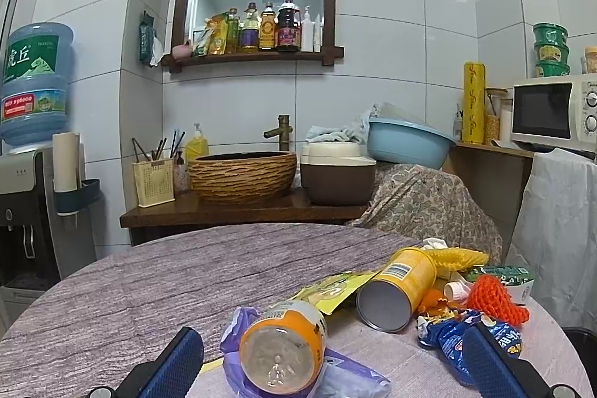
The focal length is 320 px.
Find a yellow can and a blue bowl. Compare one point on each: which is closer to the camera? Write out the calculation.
Yellow can: at (395, 296), depth ~ 34.3 cm
Blue bowl: at (408, 141), depth ~ 102.7 cm
Depths: 34.3 < 102.7
Answer: yellow can
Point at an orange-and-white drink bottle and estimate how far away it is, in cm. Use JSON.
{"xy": [282, 349], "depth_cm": 20.6}
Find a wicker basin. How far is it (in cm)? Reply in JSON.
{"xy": [242, 175], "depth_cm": 93.3}
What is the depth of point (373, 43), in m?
1.247
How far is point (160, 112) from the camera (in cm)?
117.1
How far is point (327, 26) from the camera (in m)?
1.170
